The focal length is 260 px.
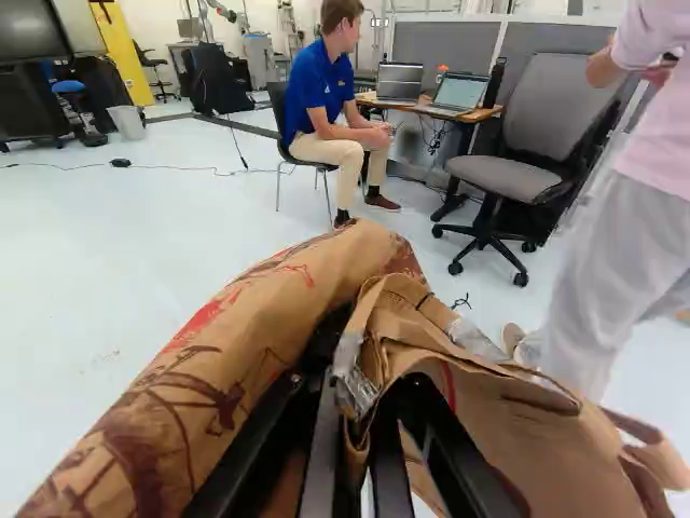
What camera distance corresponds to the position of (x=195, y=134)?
3.860m

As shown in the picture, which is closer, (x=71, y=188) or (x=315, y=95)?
(x=315, y=95)

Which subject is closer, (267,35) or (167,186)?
(167,186)

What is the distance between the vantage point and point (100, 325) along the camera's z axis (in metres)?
1.216

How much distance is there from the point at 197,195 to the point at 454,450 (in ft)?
8.809

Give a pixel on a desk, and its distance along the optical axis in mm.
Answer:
(477, 116), 1427 mm

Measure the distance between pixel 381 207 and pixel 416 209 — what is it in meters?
0.284

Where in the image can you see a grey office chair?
(518, 179)

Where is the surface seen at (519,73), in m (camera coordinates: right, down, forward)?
(1.019, -1.213, 1.551)

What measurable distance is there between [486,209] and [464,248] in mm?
284

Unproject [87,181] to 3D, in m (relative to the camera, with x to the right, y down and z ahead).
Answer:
(-2.703, -0.906, 2.553)

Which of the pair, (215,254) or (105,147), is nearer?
(215,254)

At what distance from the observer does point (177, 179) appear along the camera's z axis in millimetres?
2539

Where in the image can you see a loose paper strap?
(646, 440)

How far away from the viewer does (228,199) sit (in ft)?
7.243

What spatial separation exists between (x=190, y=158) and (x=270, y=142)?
99.4 centimetres

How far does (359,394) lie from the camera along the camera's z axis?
10.5 centimetres

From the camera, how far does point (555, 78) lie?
1.162 m

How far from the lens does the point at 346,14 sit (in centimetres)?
109.9

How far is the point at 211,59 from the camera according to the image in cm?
425.1
